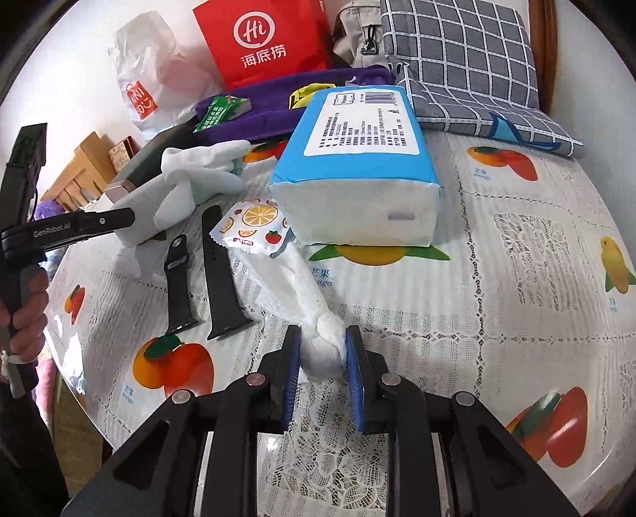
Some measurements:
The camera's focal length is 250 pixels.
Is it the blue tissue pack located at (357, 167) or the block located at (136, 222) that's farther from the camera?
the block
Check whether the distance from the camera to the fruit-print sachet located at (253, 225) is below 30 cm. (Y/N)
Y
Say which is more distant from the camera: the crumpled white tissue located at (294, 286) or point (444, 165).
point (444, 165)
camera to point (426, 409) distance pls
approx. 6.2 cm
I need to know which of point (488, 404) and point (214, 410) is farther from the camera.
point (488, 404)
